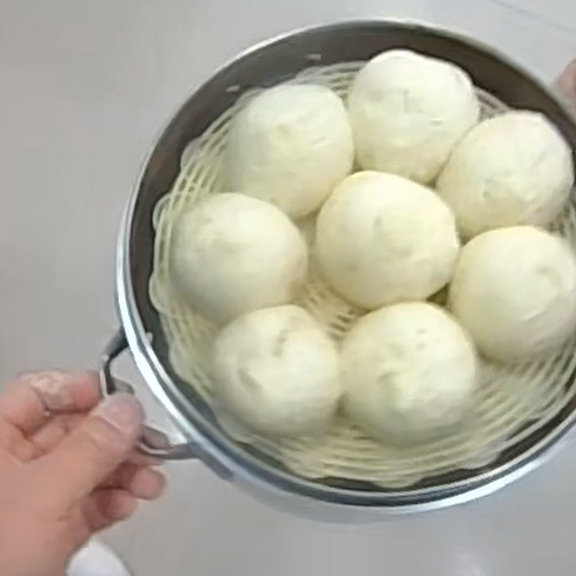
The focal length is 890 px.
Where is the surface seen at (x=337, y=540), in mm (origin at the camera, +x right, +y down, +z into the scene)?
(81, 417, 1452)

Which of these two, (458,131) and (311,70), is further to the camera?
(311,70)

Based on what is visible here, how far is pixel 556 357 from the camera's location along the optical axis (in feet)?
1.144

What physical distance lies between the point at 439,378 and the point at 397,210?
0.206 ft

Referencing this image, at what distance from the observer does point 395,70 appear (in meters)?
0.344

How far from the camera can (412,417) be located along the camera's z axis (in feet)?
1.022

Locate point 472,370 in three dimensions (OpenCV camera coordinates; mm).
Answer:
(66, 30, 321)

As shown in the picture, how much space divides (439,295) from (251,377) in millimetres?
83

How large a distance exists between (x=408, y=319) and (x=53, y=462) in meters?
0.137

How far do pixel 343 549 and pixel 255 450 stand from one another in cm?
118.5

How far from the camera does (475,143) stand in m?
0.345

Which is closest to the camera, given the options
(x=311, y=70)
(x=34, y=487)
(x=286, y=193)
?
(x=34, y=487)

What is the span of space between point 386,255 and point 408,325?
0.090 ft

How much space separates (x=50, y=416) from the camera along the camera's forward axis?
36.1cm

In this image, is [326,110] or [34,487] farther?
[326,110]

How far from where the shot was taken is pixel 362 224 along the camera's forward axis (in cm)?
32.5

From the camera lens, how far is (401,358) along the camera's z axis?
311 mm

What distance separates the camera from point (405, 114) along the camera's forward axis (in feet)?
1.121

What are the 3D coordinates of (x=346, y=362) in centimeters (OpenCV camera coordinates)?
(2.1, 2.7, 32.5)

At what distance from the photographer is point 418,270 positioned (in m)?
0.324

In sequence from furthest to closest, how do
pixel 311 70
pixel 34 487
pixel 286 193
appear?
pixel 311 70
pixel 286 193
pixel 34 487

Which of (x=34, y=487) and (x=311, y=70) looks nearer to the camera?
(x=34, y=487)

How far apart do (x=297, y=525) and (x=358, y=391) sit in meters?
1.186
